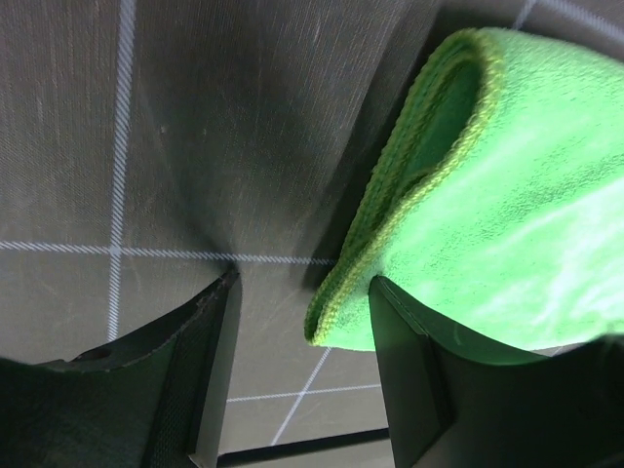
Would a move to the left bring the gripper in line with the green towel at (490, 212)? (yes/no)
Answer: No
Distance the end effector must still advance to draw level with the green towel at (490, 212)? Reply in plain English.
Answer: Looking down the gripper's axis, the fingertips are behind the green towel at (490, 212) by 15 millimetres.
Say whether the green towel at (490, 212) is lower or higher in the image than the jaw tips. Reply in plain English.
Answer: The green towel at (490, 212) is higher in the image.
